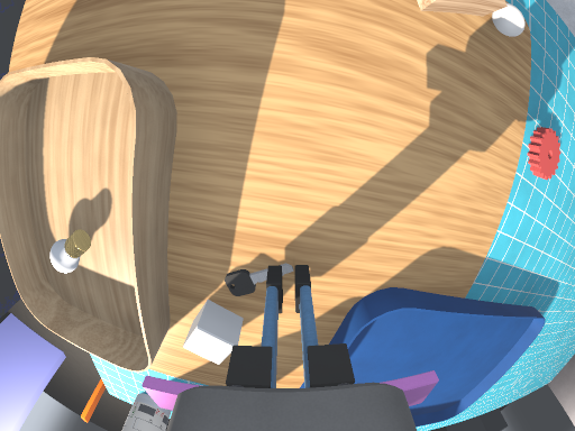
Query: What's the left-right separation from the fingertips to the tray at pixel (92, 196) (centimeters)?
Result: 13.7 centimeters left
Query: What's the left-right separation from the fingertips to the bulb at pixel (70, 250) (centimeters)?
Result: 15.6 centimeters left
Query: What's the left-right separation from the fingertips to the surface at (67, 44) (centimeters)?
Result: 16.1 centimeters left
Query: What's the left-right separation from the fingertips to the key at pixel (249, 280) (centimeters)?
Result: 2.5 centimeters left
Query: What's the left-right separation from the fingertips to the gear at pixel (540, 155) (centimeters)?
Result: 19.6 centimeters right
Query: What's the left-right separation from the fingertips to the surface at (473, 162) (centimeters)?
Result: 12.5 centimeters right
